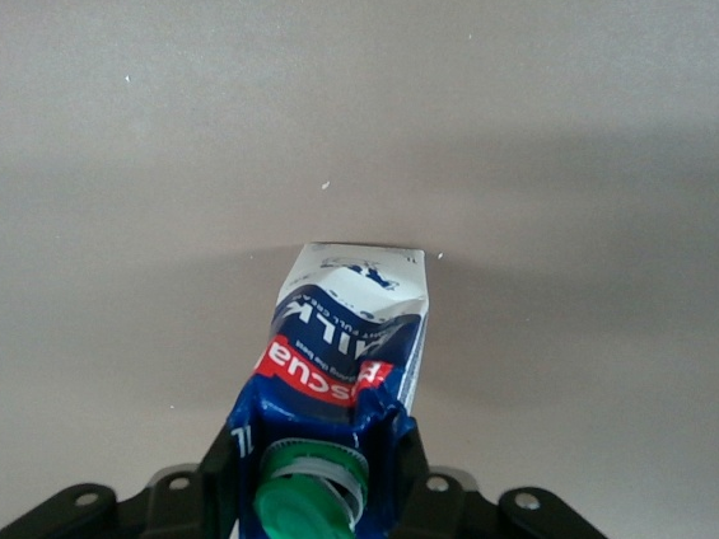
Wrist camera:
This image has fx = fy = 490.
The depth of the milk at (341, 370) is 0.171 metres.
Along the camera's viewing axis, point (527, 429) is 0.349 metres out.
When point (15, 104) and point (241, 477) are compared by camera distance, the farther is point (15, 104).
